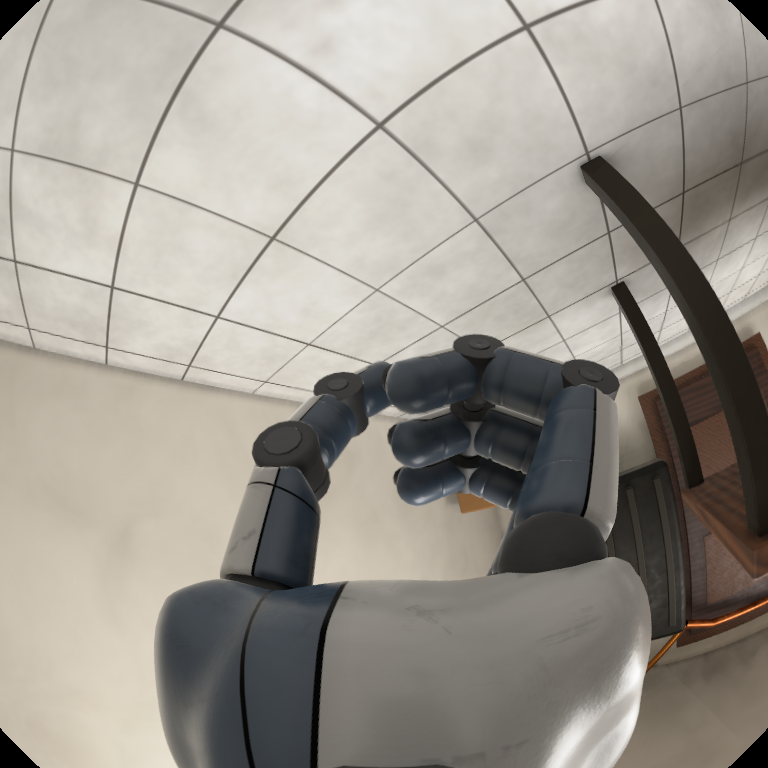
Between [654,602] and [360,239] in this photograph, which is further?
[654,602]

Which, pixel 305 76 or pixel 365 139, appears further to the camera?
pixel 365 139

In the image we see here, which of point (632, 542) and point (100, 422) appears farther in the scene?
point (632, 542)

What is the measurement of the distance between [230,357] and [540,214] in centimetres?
96.1

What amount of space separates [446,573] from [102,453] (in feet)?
5.84

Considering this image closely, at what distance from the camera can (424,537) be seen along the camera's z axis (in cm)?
157.3

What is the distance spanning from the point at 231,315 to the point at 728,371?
1.03 metres

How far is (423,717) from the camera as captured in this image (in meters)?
0.02

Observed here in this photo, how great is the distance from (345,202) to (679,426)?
1.10 meters

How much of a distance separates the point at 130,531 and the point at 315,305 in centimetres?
88.0

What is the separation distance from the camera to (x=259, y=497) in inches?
2.84

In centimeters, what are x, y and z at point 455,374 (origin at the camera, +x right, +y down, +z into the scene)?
(1.9, -0.3, 8.3)

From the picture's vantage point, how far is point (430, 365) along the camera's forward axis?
0.272ft

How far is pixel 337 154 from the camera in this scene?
409 mm

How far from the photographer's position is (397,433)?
9.8 cm

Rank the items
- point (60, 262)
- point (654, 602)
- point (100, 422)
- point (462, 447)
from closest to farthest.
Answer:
point (462, 447), point (60, 262), point (100, 422), point (654, 602)

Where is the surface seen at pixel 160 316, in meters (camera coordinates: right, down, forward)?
(-0.583, -0.176, 0.653)

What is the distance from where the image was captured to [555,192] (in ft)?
1.68

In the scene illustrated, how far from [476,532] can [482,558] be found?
0.21 meters

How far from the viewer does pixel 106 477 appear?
64.5 cm

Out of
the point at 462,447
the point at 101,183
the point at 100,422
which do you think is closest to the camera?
the point at 462,447

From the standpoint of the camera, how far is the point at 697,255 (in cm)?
68.9

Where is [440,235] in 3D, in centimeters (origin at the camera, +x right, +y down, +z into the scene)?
(12.3, -32.4, 61.8)
